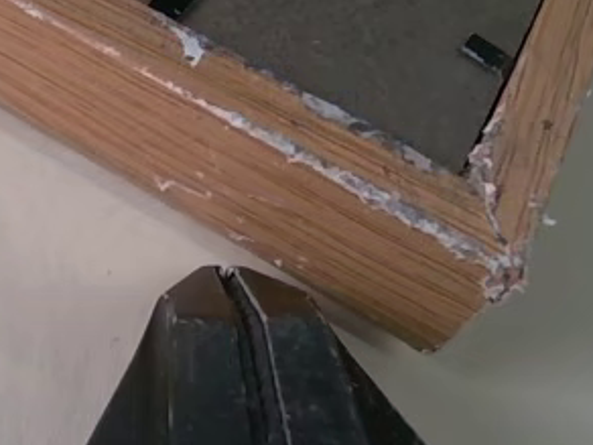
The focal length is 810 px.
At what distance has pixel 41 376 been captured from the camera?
0.318 feet

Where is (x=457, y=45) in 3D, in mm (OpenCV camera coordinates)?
(21, -23, 112)

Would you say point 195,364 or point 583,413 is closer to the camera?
point 195,364

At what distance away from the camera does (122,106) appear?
99mm

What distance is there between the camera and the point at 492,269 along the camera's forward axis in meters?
0.094

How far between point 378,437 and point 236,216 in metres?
0.043

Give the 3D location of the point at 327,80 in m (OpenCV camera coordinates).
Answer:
(0.004, -0.018, 0.103)

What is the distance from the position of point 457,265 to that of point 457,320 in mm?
11

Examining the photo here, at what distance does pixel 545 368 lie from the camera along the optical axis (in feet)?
0.356

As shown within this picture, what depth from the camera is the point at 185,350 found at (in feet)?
0.242

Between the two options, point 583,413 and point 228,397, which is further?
point 583,413

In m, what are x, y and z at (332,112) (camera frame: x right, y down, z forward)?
(0.004, -0.013, 0.097)

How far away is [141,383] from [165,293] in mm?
12

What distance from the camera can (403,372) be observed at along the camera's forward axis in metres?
0.103

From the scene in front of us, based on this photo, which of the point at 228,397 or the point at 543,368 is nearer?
the point at 228,397

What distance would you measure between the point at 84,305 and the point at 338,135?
3.9 cm

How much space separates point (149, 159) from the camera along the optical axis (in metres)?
0.104

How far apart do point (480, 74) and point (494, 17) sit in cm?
1.3

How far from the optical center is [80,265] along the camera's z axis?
105 mm

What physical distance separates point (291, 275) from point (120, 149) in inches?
1.11

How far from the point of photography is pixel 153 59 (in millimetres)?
94
